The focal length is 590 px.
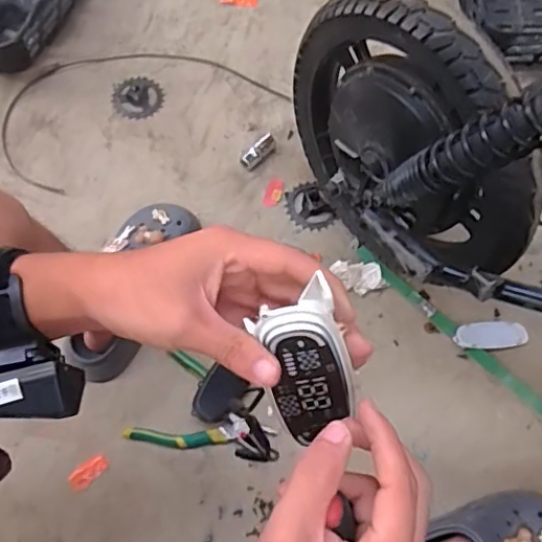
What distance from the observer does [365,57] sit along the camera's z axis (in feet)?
2.354

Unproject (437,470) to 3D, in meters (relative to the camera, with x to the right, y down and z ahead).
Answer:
(0.228, 0.272, 0.805)

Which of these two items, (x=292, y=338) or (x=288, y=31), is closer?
(x=292, y=338)

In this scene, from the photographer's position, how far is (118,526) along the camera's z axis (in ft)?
2.491

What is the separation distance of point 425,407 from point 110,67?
2.525ft

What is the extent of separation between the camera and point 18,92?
99.8 centimetres

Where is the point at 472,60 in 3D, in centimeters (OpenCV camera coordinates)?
(19.4, -20.3, 56.7)

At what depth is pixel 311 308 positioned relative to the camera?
0.311m

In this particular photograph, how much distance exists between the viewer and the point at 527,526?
2.361 ft

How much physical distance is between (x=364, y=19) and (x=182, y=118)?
439mm

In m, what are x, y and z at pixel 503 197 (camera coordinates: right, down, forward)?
(0.246, -0.078, 0.622)

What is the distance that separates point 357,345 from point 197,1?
950mm

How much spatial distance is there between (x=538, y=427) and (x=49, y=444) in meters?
0.668

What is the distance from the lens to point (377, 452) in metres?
0.289

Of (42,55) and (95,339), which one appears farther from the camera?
(42,55)

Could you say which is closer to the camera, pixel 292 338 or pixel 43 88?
pixel 292 338

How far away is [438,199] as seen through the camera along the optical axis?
0.677 m

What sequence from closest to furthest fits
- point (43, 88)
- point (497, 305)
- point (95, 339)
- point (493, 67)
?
point (493, 67) < point (95, 339) < point (497, 305) < point (43, 88)

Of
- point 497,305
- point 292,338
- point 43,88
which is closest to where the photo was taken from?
point 292,338

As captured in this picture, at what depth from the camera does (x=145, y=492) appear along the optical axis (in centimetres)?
77.6

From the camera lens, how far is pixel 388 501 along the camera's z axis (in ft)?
0.918

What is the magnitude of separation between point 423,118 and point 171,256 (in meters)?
0.438

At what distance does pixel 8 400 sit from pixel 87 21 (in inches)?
36.23
